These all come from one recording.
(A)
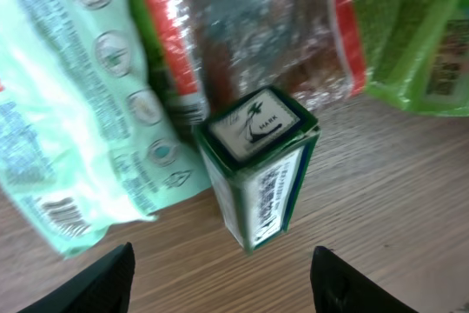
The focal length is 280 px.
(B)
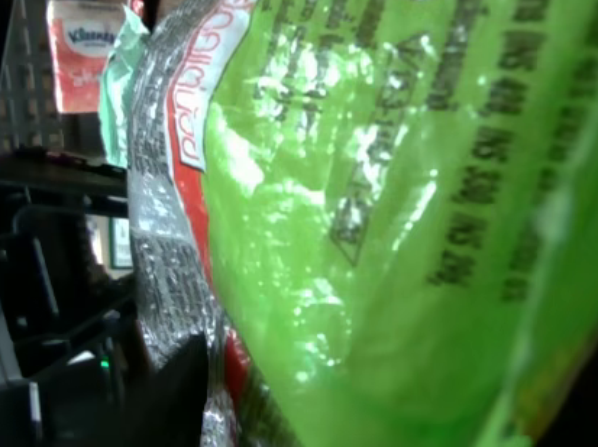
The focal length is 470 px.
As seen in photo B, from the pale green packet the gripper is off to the left.
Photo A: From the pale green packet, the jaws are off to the right as seen in the photo.
